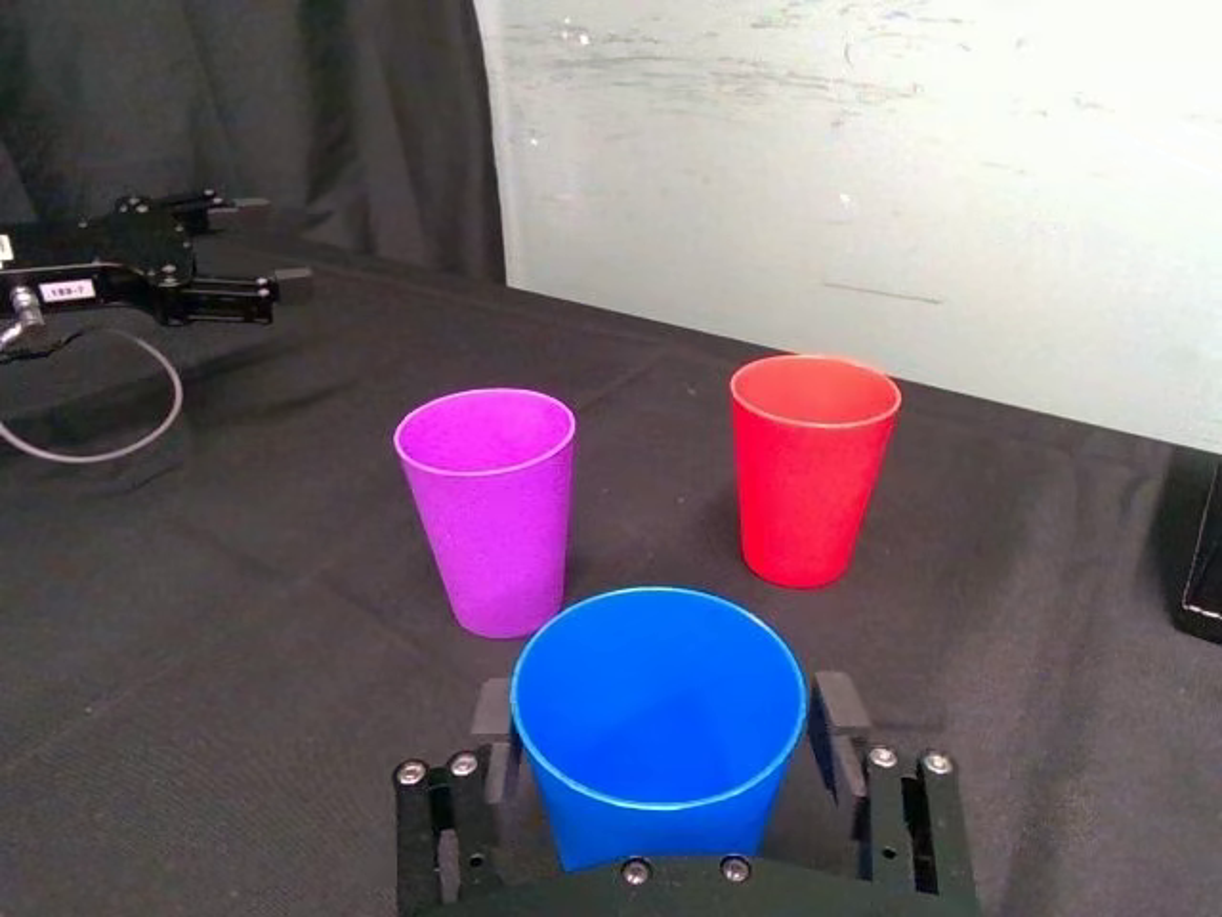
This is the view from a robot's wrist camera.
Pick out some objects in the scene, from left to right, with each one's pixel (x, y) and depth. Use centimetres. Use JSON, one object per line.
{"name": "purple plastic cup", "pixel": [512, 575], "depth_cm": 27.1}
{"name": "red plastic cup", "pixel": [812, 432], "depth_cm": 26.4}

